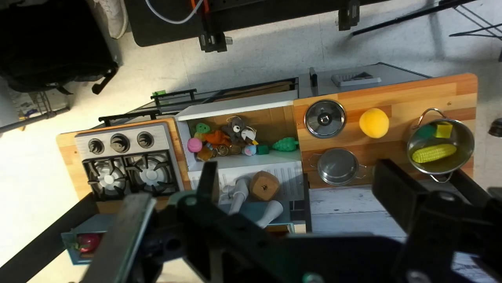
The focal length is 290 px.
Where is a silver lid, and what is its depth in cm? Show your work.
Position in the image: (324, 115)
Endpoints: (304, 119), (345, 119)
Apparent size = 345 - 304 = 41 px
Physical size ≈ 10.1 cm
Depth = focal length × physical size / apparent size = 290 × 10.1 / 41 = 71.4 cm
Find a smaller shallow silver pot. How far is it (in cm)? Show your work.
Position in the image: (339, 165)
Endpoints: (333, 148), (343, 184)
Apparent size = √((343 - 333)² + (184 - 148)²) = 37 px
Physical size ≈ 10.4 cm
Depth = focal length × physical size / apparent size = 290 × 10.4 / 37 = 81.5 cm
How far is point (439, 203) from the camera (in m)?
0.106
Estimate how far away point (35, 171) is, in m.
1.692
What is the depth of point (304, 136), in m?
0.760
